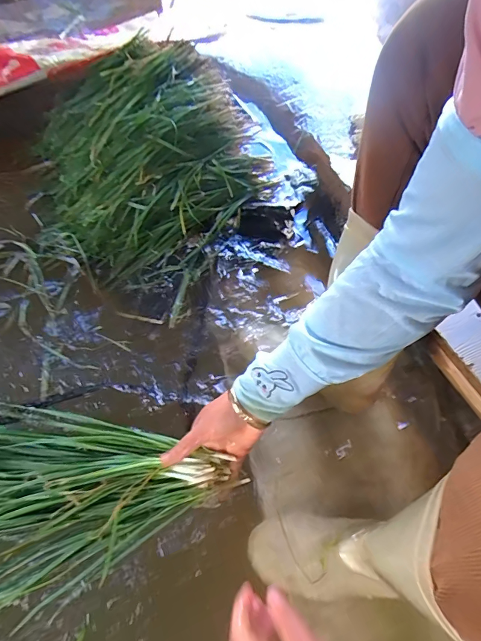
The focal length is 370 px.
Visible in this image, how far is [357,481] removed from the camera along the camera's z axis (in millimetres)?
529

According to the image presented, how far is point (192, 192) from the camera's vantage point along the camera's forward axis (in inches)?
27.64

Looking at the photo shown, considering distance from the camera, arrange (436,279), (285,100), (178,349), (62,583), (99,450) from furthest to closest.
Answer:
1. (285,100)
2. (178,349)
3. (99,450)
4. (62,583)
5. (436,279)

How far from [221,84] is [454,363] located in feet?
2.24

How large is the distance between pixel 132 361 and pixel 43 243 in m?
0.32

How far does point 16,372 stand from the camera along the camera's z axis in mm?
550

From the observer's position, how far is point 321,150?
865mm

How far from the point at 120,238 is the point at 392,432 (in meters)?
0.57

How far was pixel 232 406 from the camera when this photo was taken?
1.446ft

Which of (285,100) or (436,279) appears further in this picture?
(285,100)

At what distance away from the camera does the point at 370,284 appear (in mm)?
342

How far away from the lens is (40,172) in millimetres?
853

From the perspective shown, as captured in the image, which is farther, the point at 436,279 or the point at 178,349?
the point at 178,349

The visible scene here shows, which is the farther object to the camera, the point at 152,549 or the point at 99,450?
the point at 99,450

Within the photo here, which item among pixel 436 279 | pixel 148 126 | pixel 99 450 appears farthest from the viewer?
pixel 148 126

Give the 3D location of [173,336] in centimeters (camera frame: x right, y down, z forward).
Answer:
(-10.6, 2.5, 59.2)

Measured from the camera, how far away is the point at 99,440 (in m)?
0.50

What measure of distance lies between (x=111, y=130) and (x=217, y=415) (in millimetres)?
622

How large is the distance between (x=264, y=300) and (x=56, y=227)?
1.431 feet

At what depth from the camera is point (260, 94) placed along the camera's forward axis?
100.6cm

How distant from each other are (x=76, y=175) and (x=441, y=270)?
2.315 feet

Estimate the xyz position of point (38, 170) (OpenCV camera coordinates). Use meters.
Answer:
(-0.461, -0.342, 0.848)

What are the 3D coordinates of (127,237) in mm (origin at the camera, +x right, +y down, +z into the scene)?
(-213, -156, 700)
